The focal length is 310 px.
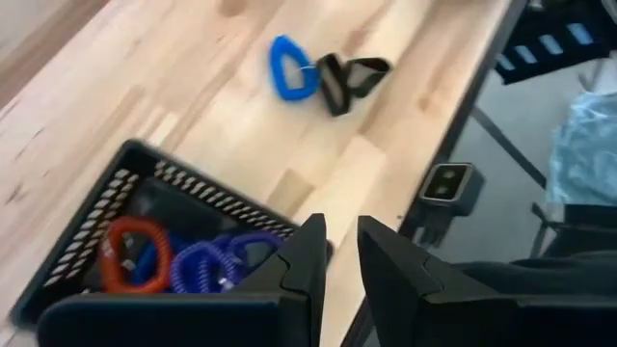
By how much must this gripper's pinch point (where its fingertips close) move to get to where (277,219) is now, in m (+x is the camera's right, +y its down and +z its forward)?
(-0.033, 0.011, 0.107)

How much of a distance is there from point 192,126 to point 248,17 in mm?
108

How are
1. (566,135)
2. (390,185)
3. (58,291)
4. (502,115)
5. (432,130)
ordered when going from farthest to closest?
(566,135) > (502,115) > (432,130) > (390,185) > (58,291)

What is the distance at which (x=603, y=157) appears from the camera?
1627mm

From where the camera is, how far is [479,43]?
38.7 centimetres

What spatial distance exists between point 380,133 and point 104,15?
25.2 centimetres

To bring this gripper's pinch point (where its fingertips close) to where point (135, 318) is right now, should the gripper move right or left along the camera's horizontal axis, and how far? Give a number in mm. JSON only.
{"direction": "left", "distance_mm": 30}

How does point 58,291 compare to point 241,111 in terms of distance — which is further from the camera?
point 241,111

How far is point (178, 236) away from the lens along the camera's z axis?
23.4 centimetres

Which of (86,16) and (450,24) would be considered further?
(450,24)

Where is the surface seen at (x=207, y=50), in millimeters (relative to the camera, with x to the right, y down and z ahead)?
(-84, -103, 255)

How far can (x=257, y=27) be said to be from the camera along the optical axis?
273 millimetres

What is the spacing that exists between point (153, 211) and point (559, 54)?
69.9 cm

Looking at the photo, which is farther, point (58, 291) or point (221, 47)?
point (221, 47)

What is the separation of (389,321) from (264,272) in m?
0.033

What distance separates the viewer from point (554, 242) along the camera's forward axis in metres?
1.718

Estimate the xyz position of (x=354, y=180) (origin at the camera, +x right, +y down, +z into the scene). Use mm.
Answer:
(43, 4, 305)

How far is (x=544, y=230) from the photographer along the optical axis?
1.764 m

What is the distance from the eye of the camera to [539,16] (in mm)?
533

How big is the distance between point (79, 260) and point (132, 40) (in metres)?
0.161

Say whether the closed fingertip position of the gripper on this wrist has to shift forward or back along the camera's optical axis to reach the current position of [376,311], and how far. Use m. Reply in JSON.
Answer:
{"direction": "back", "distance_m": 0.027}

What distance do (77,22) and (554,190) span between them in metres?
2.239

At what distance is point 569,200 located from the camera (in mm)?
1732

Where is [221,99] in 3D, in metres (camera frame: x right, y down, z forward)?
(-0.074, -0.063, 0.258)

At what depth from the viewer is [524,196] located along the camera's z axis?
5.622 feet

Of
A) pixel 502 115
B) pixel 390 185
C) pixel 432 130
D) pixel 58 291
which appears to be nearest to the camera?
pixel 58 291

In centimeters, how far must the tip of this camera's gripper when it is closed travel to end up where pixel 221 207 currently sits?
15.6
